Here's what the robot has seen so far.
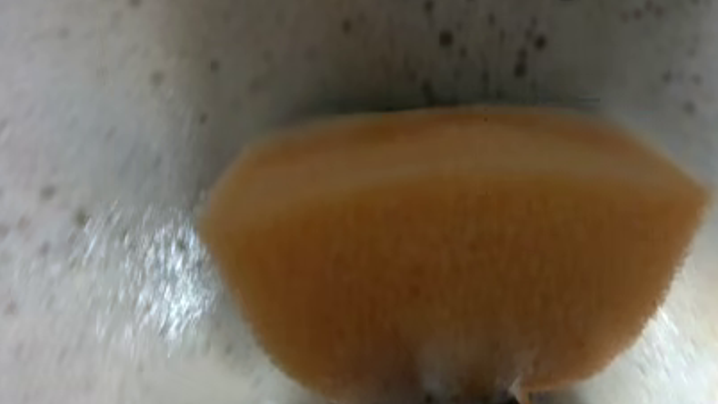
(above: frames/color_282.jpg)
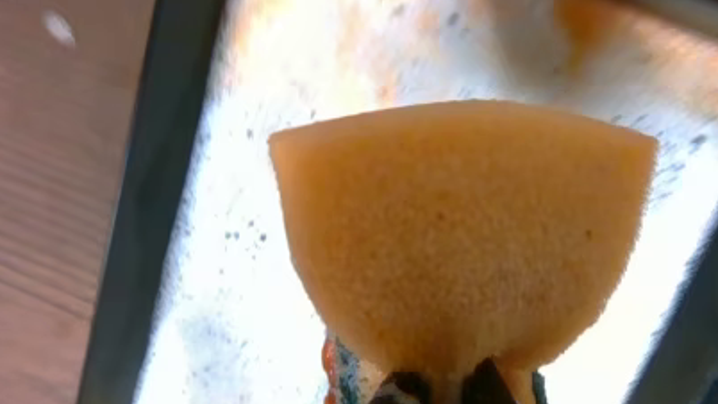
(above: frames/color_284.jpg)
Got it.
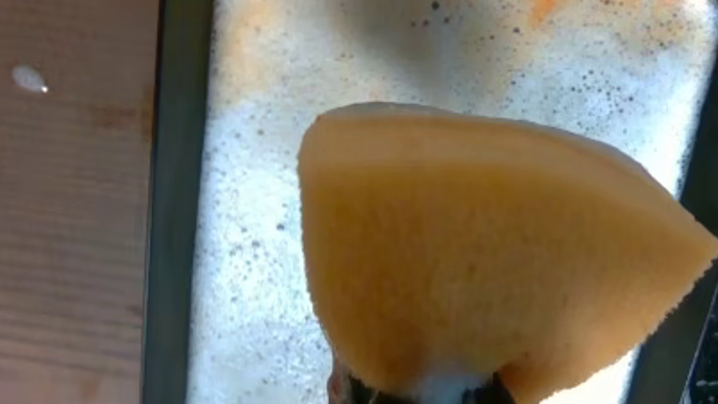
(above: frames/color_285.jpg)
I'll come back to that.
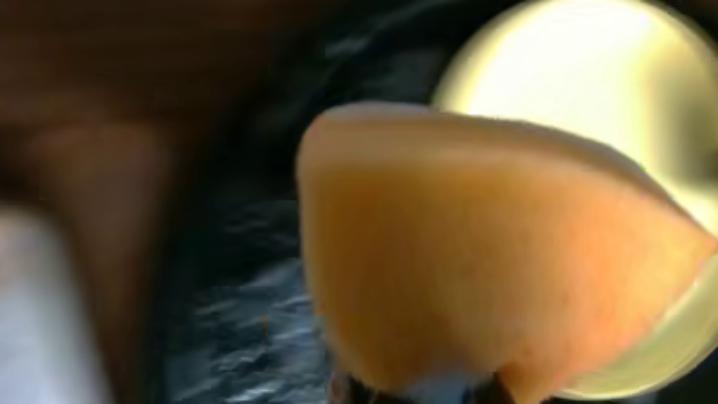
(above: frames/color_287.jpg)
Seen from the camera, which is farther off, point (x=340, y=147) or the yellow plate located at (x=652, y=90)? the yellow plate located at (x=652, y=90)
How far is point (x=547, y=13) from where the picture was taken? about 252 millimetres
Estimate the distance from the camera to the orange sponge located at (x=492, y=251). about 95 millimetres
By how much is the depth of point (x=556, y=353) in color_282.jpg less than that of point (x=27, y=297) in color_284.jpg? 196 millimetres
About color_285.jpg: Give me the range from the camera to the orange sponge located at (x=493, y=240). about 96 millimetres
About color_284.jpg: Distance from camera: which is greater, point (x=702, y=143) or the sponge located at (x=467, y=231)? point (x=702, y=143)
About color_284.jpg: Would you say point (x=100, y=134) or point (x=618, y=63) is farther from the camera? point (x=100, y=134)
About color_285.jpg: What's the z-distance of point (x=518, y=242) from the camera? about 97 millimetres
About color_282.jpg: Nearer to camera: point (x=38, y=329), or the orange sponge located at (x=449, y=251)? the orange sponge located at (x=449, y=251)
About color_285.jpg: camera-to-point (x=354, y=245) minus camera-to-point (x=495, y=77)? about -101 millimetres
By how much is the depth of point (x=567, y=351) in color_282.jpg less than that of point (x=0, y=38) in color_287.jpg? 146 millimetres
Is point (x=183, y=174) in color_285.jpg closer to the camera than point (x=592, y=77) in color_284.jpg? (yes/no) no
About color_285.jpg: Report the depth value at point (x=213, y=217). about 219 millimetres
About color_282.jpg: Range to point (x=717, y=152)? about 85 millimetres
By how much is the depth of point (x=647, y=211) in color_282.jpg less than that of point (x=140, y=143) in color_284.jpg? 131 millimetres
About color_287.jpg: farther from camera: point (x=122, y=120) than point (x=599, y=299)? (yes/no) yes
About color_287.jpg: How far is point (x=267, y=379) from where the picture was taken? about 229 millimetres
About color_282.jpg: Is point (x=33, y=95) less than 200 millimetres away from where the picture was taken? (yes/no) yes
